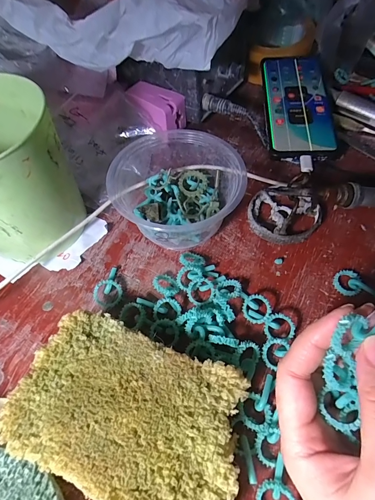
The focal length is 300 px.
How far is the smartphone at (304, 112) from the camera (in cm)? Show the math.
Edges: (291, 57), (304, 154)
Real size parallel to the image plane ≈ 11.6 cm
Apparent size = √((304 − 291)² + (154 − 57)²) = 98 px
Distance = focal length × real size ÷ apparent size = 300 × 11.6 ÷ 98 = 35.5 cm
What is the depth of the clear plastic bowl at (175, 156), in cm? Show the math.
Edges: (105, 184), (247, 184)
Real size parallel to the image plane ≈ 13.2 cm
Apparent size = 247 − 105 = 142 px
Distance = focal length × real size ÷ apparent size = 300 × 13.2 ÷ 142 = 27.9 cm
